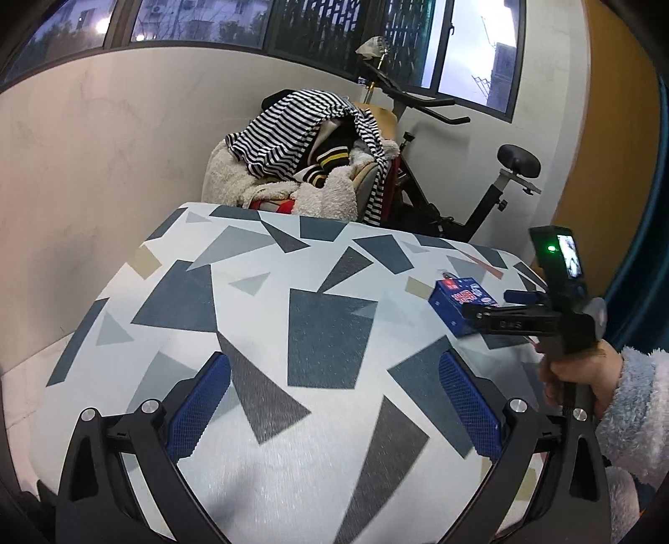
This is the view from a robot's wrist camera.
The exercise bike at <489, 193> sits 35.0 inches from the camera.
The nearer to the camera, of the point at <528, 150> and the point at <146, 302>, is the point at <146, 302>.
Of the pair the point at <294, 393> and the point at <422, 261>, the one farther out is the point at <422, 261>.
